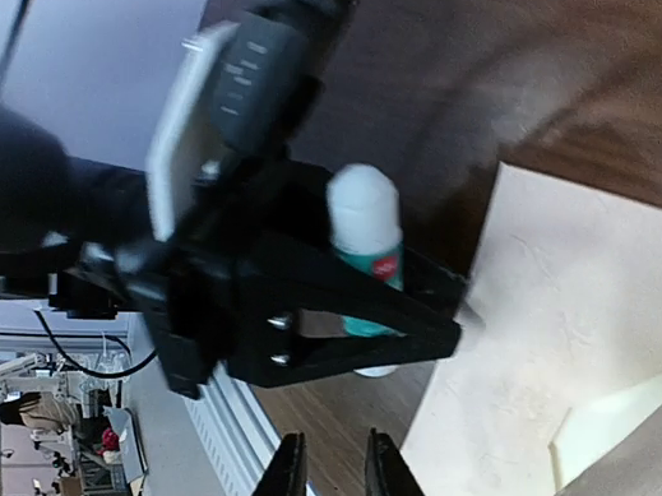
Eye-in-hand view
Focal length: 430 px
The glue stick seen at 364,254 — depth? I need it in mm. 139
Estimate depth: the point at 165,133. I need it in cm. 11.7
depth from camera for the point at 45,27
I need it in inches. 17.6
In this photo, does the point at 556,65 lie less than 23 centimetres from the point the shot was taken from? Yes
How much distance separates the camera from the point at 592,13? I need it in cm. 12.4
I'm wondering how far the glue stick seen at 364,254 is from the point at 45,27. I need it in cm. 58.8
